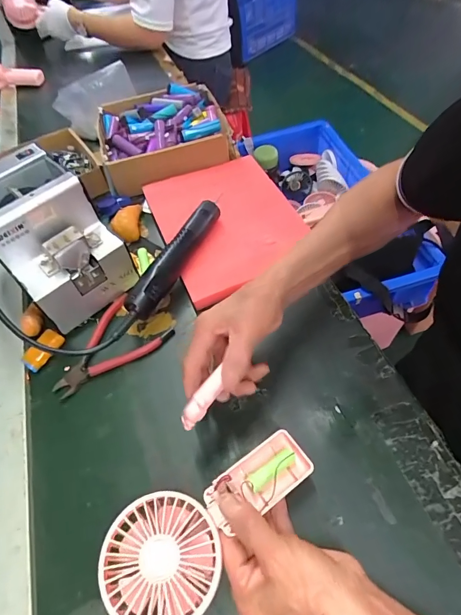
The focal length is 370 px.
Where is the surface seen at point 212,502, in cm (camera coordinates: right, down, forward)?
(-1.5, 16.3, 31.2)

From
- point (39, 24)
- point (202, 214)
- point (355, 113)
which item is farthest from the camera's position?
point (355, 113)

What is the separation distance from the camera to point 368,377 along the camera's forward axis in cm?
40.8

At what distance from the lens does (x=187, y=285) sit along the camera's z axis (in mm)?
481

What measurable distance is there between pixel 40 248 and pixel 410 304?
680mm

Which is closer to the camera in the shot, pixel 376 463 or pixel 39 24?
pixel 376 463

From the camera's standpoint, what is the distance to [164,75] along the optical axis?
35.89 inches

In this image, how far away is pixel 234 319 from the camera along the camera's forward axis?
1.131 feet

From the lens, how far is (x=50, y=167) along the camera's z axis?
1.548ft

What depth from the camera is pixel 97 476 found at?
37.8cm

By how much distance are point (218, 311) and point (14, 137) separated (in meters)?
0.75

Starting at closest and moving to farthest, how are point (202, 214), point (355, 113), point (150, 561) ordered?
point (150, 561), point (202, 214), point (355, 113)

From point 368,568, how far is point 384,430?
12.0cm

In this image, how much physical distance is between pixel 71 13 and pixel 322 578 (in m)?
1.25

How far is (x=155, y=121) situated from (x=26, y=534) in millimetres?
600

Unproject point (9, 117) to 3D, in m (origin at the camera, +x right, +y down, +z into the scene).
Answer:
(-0.487, -0.420, 0.822)

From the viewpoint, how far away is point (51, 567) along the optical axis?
0.33m

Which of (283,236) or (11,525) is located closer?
(11,525)

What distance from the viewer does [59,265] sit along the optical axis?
1.425ft

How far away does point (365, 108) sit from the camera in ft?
5.65

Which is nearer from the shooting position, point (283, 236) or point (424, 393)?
point (424, 393)

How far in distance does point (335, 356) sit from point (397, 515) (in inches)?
6.49

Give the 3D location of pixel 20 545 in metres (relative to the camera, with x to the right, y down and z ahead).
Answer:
(-0.195, 0.221, 0.346)
